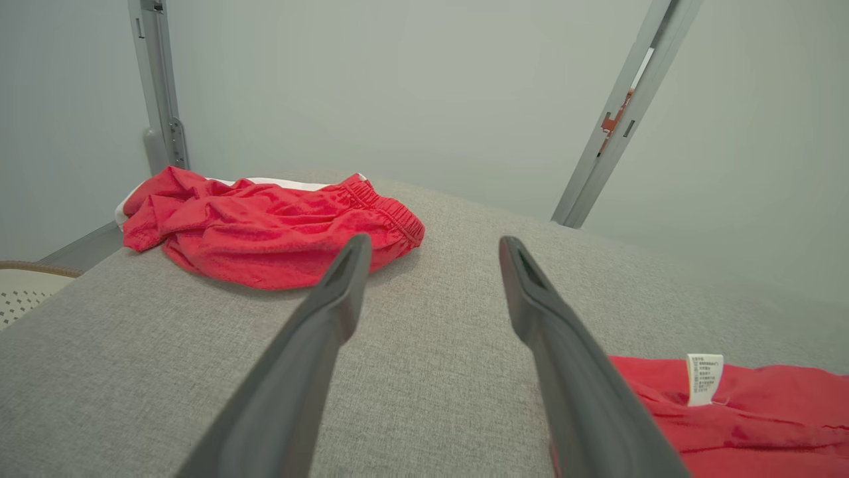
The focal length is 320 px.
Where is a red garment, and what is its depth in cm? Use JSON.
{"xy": [252, 234], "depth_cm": 23.5}
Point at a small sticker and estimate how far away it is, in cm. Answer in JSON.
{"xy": [703, 362], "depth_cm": 18.7}
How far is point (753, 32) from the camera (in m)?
0.53
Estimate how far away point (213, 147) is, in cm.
83.4
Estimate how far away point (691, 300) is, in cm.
35.0
